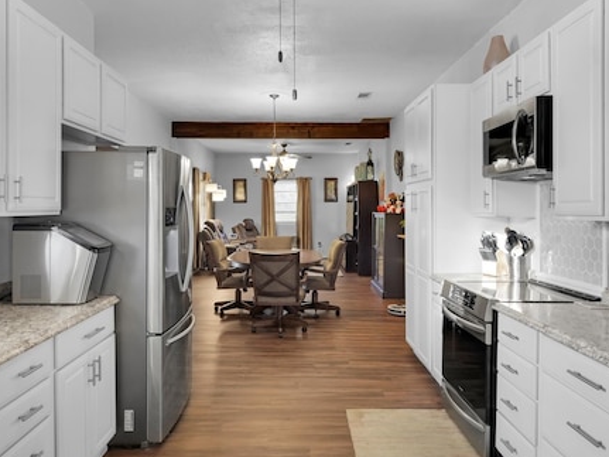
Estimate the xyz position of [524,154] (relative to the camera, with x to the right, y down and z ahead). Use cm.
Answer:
(117, -39, 262)

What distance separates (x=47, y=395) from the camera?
1.94 m

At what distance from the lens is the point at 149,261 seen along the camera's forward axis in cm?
270

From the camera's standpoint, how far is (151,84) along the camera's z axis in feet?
18.5

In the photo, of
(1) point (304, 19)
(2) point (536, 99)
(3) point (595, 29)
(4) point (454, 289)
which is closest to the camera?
(3) point (595, 29)

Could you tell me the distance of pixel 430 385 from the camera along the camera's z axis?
3.78m

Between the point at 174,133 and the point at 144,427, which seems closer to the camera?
the point at 144,427

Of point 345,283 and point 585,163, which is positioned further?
point 345,283

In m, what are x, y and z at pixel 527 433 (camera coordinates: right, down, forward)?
(0.98, 0.90, 2.20)

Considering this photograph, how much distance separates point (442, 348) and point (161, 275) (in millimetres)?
1858

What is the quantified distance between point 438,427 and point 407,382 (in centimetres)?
76

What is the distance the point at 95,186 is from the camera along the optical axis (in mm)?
2677

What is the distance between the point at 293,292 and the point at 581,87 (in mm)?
3595

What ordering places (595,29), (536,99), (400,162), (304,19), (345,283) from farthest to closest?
1. (345,283)
2. (400,162)
3. (304,19)
4. (536,99)
5. (595,29)

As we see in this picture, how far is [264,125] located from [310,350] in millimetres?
4332

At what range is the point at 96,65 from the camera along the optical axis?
2.86 m

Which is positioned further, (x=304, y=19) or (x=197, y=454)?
(x=304, y=19)

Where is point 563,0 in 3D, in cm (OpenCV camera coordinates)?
(152, -134, 290)

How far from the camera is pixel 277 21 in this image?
378cm

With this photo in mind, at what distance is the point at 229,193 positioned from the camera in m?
12.5

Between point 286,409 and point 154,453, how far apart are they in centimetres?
92

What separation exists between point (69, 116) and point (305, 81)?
339cm

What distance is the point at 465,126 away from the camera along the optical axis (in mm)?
3669
